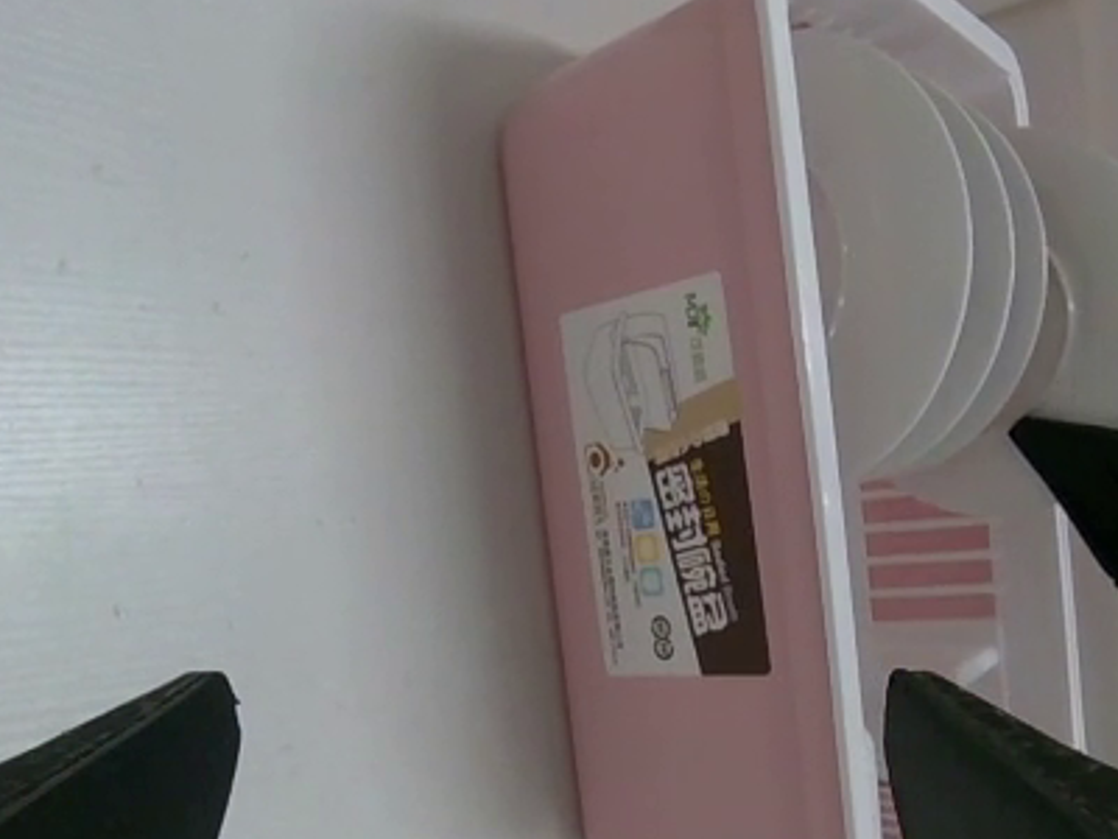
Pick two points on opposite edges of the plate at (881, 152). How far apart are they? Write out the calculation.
Physical span ≈ 13.4 cm
Edge pixels: (872, 49), (914, 424)
Span in the image = √((914 - 872)² + (424 - 49)²) = 377 px
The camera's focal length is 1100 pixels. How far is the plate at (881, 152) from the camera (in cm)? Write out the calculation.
Distance = focal length · physical span / span in the image = 1100 · 13.4 / 377 = 39.1 cm
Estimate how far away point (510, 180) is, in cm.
46.3
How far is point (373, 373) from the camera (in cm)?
40.6
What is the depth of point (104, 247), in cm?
32.4
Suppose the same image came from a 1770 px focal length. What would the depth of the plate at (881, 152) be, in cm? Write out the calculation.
Distance = focal length · physical span / span in the image = 1770 · 13.4 / 377 = 62.9 cm
